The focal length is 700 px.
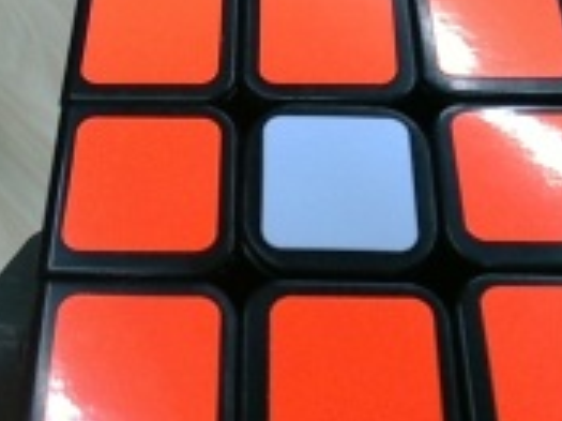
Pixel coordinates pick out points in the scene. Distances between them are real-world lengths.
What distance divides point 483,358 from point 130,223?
3.6 cm

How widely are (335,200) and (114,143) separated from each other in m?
0.024

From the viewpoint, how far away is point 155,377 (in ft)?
0.203

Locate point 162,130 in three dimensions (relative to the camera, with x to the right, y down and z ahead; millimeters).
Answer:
(-13, -9, 74)

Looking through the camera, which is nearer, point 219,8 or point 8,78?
point 219,8

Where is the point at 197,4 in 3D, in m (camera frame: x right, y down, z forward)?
(-0.010, -0.024, 0.082)

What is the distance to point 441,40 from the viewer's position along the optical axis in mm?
81

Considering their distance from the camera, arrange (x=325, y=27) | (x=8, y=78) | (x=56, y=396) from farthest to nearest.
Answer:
(x=8, y=78), (x=325, y=27), (x=56, y=396)

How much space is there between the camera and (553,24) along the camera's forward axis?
0.083 m

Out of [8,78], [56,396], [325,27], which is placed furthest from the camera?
[8,78]

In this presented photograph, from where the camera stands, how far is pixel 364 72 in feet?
0.258

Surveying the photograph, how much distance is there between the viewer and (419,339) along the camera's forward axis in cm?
6.4

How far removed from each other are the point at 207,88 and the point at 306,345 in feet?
0.100

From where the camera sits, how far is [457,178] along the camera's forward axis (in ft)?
0.240

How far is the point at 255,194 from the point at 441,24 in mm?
32

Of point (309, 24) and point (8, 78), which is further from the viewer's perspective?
point (8, 78)

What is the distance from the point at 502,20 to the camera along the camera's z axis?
0.272ft

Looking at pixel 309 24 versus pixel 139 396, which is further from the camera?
pixel 309 24

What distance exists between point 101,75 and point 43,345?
0.101ft

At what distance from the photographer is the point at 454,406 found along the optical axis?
62 millimetres

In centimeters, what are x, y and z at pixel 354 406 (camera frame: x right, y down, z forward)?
(0.6, 1.7, 6.1)

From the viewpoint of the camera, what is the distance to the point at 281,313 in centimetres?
6.5
